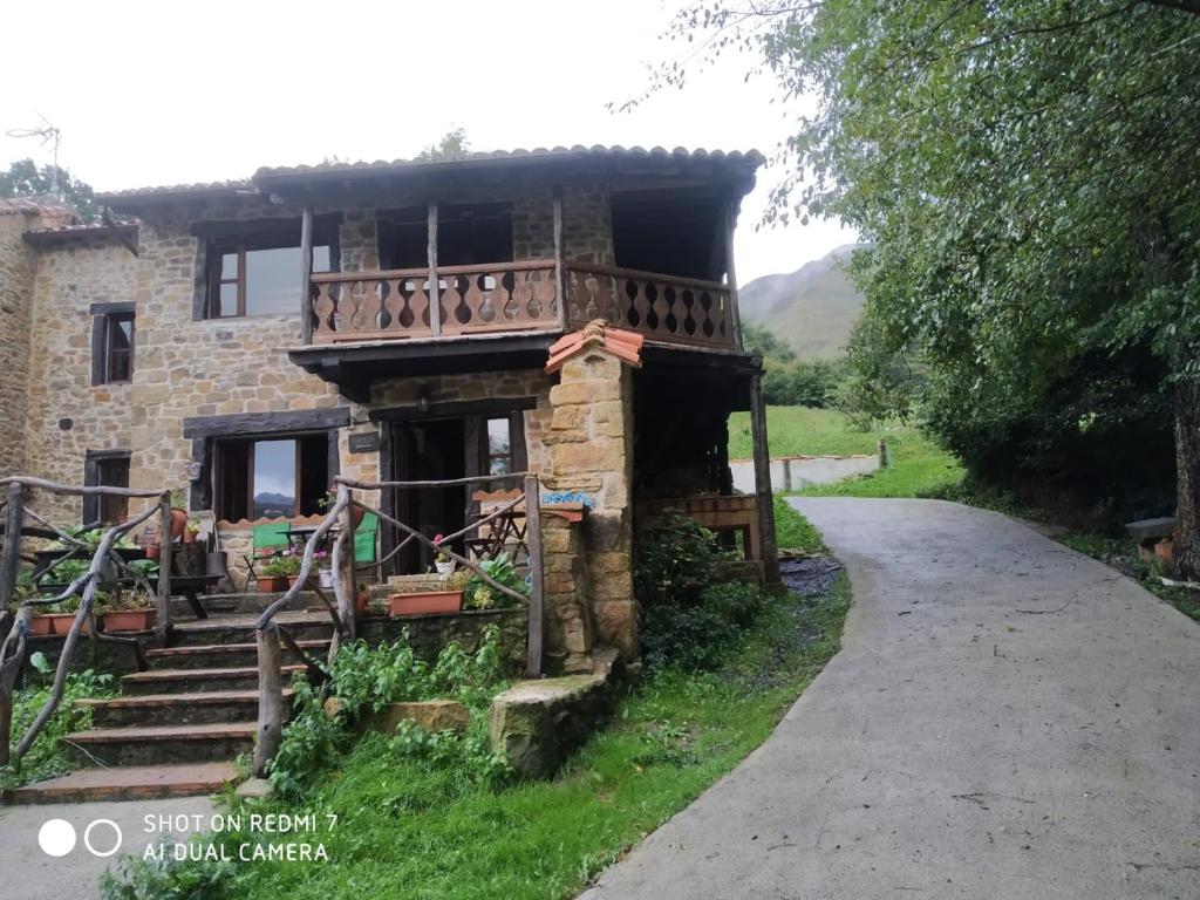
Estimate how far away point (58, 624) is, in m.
5.727
